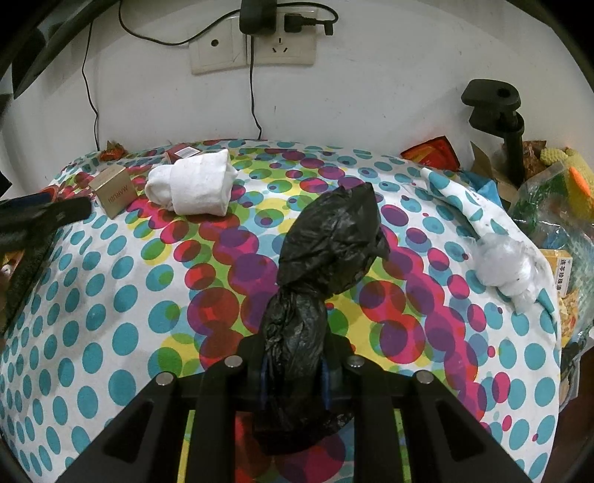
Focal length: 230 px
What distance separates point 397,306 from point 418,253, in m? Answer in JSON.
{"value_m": 0.056}

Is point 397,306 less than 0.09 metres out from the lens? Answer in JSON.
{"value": false}

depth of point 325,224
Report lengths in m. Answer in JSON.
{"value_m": 0.089}

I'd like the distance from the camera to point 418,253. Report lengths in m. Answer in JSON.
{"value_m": 0.165}

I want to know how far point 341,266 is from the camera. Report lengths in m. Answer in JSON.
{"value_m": 0.089}

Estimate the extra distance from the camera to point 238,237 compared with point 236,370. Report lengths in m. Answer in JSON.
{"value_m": 0.106}

